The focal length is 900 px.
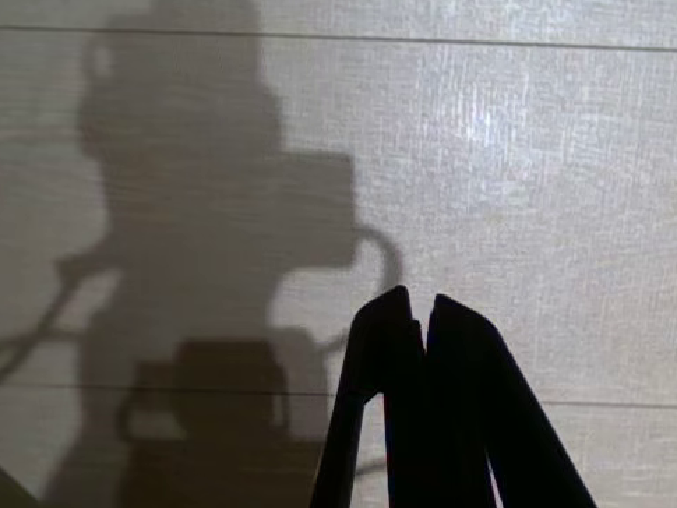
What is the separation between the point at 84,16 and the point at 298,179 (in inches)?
5.46

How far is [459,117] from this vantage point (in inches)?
19.42

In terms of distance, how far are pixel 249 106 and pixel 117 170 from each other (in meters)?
0.080

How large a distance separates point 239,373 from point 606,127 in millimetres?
244

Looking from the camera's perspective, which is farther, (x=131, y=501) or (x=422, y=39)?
(x=131, y=501)

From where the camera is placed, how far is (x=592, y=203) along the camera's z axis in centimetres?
49.8

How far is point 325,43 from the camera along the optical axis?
489 mm

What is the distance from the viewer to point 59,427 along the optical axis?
0.527 meters

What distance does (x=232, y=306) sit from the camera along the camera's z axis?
1.685ft

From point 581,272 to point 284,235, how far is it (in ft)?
0.547

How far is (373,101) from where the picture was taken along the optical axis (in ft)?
1.619

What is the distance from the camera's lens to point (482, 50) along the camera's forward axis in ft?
1.599

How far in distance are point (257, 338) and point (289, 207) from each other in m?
0.077

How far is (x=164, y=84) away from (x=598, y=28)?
0.754 feet

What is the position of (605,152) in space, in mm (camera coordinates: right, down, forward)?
(144, -53, 494)

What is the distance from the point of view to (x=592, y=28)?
0.484 meters

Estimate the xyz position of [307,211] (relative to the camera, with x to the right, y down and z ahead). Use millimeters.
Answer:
(-16, -22, 504)

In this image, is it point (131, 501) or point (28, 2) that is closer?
point (28, 2)

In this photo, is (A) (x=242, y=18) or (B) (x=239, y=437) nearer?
(A) (x=242, y=18)

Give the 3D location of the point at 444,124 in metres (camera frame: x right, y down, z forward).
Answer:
(0.057, -0.068, 0.494)

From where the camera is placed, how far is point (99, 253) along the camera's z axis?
510 mm
